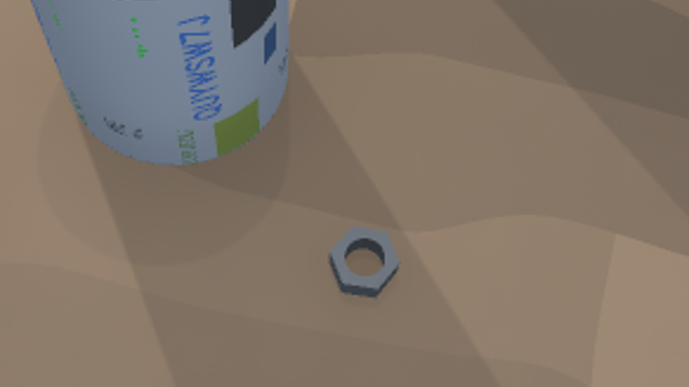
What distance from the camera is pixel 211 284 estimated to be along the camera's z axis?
35.3 cm

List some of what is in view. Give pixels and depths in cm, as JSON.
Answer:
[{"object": "nut", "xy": [366, 241], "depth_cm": 35.3}]

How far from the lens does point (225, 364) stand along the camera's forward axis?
1.128 ft

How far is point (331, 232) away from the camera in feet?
1.186

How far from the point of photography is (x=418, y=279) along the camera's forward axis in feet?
1.171

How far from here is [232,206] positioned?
0.363m
